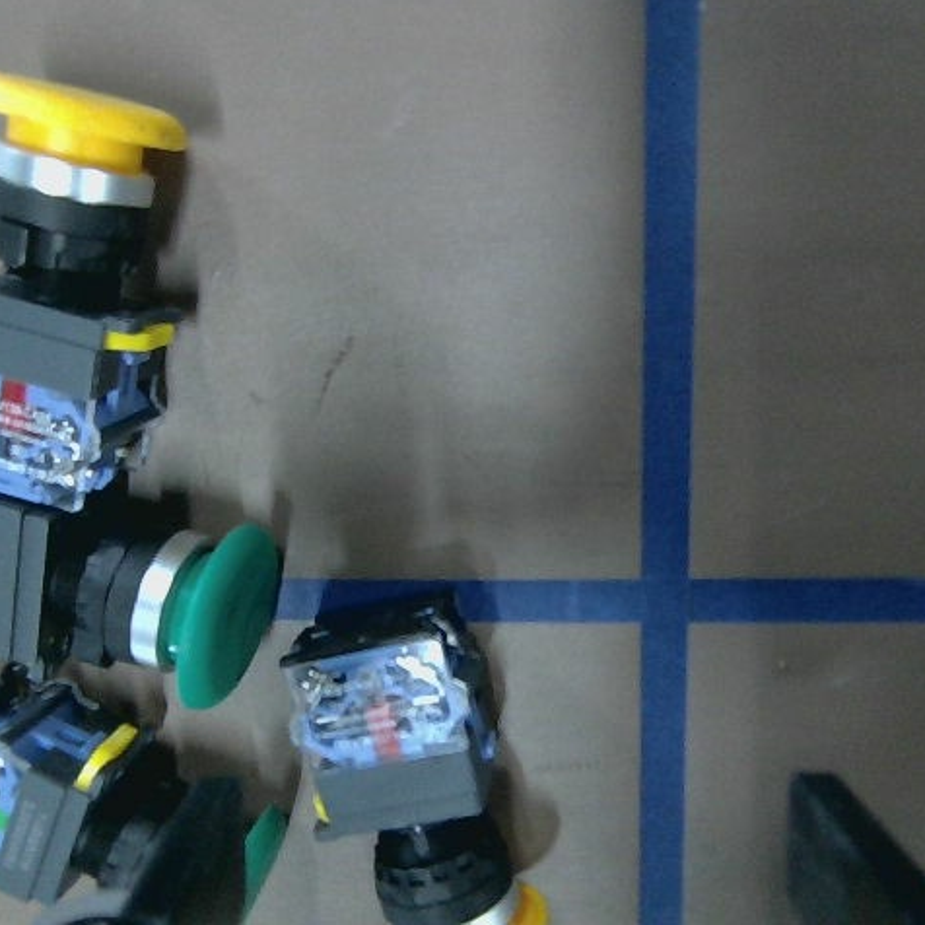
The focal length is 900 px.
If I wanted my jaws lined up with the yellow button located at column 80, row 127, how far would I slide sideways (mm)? Left by 77 mm
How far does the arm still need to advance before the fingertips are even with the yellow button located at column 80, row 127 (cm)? 0.9 cm
